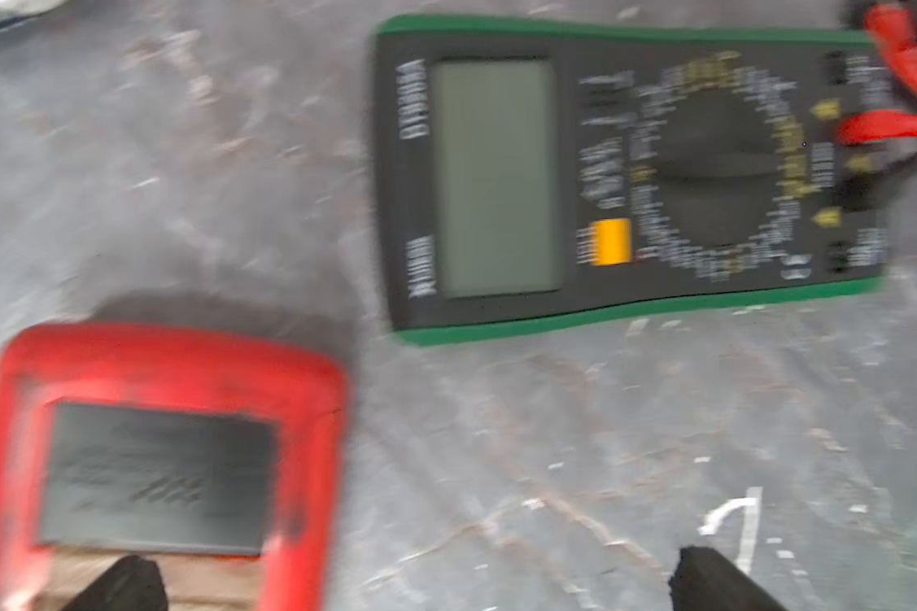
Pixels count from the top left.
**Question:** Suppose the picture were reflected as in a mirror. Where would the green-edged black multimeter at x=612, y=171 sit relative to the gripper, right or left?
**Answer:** left

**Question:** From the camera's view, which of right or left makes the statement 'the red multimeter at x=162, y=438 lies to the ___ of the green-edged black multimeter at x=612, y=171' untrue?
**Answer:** right

